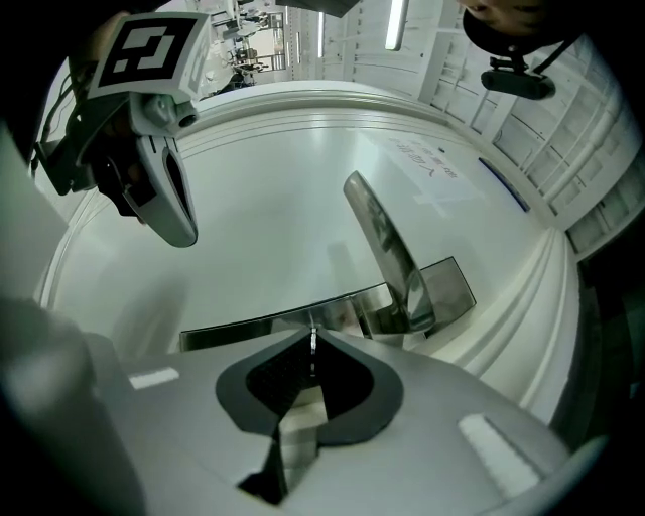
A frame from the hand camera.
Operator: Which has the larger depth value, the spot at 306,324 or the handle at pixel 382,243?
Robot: The spot at 306,324, by depth.
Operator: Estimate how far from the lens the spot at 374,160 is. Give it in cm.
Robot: Its depth is about 26.6 cm.
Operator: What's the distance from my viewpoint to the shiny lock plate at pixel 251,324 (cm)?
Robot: I'd say 12.9 cm.
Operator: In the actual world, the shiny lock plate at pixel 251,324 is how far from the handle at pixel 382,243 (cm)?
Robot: That's roughly 13.5 cm.
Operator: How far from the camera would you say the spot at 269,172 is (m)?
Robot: I'd say 0.238 m.
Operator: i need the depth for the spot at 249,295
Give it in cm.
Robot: The camera is 14.3 cm from the spot at 249,295.
